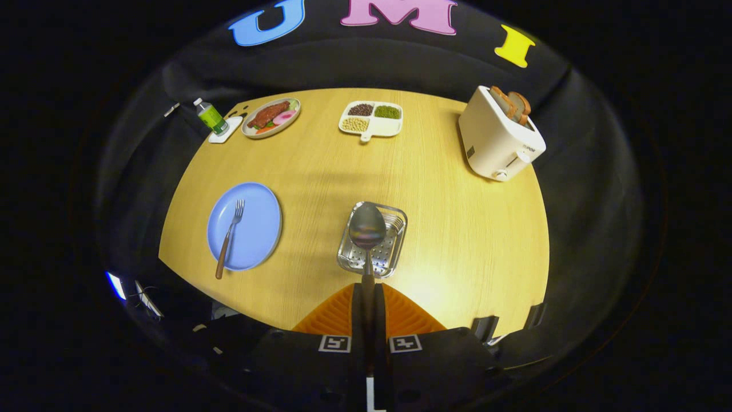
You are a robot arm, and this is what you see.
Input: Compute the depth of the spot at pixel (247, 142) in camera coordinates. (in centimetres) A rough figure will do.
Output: approx. 45cm
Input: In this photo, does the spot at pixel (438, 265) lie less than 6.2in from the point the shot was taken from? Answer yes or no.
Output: no
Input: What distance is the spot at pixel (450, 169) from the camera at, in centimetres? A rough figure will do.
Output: approx. 37cm
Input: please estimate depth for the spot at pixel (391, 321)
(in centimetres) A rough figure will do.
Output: approx. 9cm
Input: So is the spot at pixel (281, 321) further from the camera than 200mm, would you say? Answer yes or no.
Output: yes
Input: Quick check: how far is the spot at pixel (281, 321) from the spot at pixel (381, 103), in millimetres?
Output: approx. 663mm
